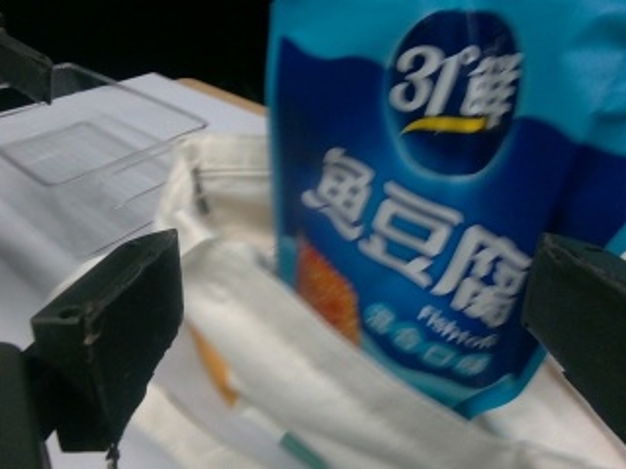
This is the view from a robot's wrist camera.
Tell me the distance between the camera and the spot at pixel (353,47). 178mm.
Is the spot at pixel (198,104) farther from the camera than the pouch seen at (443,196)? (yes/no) Yes.
